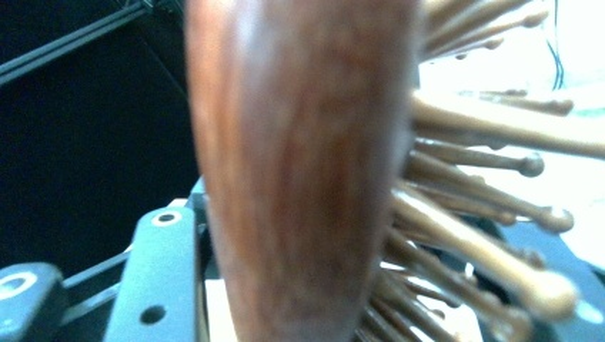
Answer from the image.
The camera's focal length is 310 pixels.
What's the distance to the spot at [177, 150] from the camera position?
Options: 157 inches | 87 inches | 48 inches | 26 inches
48 inches

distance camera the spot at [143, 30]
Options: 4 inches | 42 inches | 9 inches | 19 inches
42 inches

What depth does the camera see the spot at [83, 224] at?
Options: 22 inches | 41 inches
41 inches

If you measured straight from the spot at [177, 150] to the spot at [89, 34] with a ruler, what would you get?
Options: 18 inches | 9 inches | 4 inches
18 inches

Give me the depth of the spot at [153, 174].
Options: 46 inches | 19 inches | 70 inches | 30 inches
46 inches

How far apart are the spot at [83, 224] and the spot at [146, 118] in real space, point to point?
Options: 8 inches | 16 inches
16 inches

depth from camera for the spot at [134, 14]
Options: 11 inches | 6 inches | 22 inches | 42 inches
42 inches

